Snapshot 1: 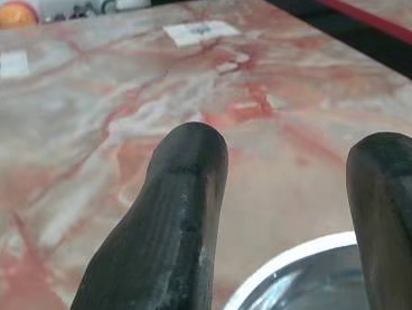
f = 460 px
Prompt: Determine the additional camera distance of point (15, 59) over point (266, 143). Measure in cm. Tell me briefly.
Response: Close to 26.5 centimeters.

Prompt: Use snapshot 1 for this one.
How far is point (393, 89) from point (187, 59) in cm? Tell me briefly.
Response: Close to 26.3 centimeters.

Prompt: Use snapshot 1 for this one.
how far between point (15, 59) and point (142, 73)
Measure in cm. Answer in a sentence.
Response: It's about 21.7 centimeters.

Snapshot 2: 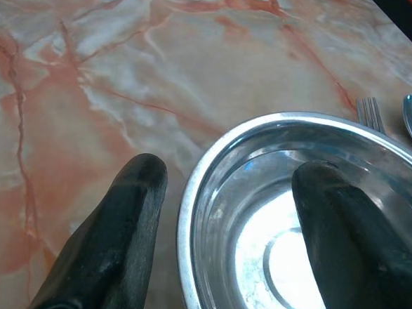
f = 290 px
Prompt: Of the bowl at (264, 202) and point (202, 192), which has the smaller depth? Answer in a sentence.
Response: That's point (202, 192).

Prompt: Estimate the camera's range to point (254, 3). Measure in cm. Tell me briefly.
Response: Roughly 33.6 centimeters.

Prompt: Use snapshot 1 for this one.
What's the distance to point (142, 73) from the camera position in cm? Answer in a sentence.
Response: Point (142, 73) sits about 55.6 centimeters away.

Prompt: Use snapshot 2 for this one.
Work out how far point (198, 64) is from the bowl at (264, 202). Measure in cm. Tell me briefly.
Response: Just about 14.3 centimeters.

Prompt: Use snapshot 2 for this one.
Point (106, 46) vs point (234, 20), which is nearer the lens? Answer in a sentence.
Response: It's point (106, 46).

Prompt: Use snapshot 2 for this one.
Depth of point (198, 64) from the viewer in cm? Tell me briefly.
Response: Looks like 24.7 centimeters.

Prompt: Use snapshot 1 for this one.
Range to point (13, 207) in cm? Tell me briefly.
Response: Depth: 35.2 centimeters.

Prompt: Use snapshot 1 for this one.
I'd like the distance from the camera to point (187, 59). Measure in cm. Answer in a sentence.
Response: The depth is 58.4 centimeters.

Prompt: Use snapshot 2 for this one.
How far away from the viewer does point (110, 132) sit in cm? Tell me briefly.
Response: Roughly 18.8 centimeters from the viewpoint.

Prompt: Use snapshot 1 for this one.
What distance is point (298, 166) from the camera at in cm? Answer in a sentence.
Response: I'd estimate 35.3 centimeters.

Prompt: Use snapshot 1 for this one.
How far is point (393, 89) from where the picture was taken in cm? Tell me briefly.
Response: About 45.3 centimeters.

